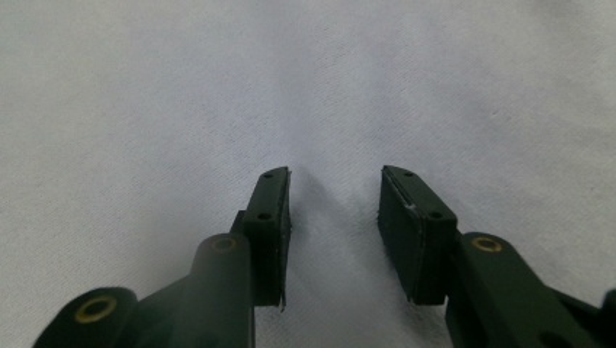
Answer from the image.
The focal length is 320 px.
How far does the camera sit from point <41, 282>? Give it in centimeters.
Approximately 14.1 cm.

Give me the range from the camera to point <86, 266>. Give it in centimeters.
13.5 cm.

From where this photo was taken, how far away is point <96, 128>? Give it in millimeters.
I'd say 169 mm.

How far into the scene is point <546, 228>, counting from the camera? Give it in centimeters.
About 12.4 cm from the camera.

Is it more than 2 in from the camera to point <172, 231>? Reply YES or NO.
YES

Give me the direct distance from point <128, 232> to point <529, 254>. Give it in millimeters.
About 168 mm, straight-line.

